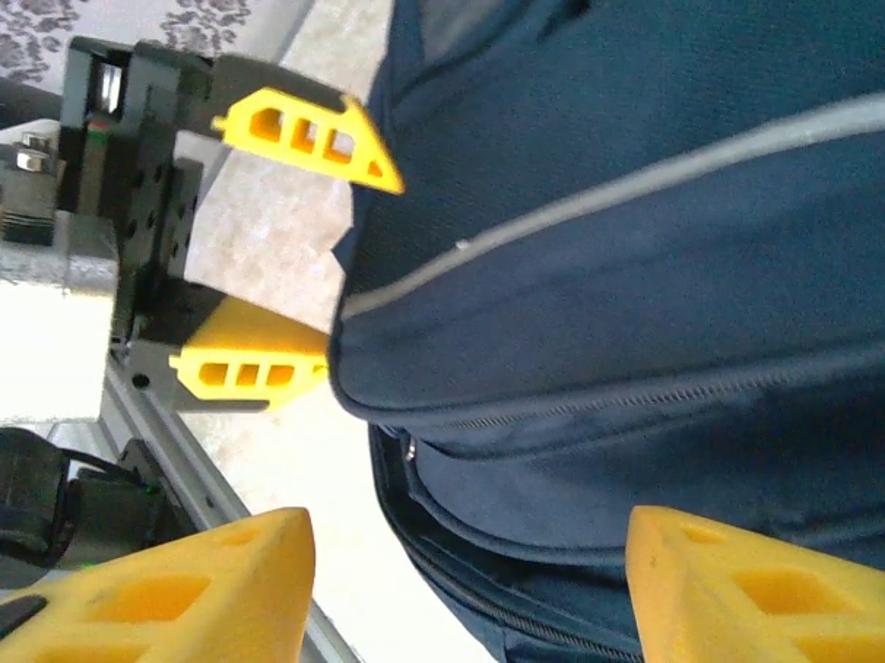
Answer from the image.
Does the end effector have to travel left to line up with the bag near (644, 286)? No
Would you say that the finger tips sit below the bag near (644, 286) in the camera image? Yes.
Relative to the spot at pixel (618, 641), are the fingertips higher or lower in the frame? The fingertips are higher in the frame.
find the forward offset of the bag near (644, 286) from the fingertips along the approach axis In the pointing direction, the distance still to close between the jaws and the bag near (644, 286) is 6.8cm.
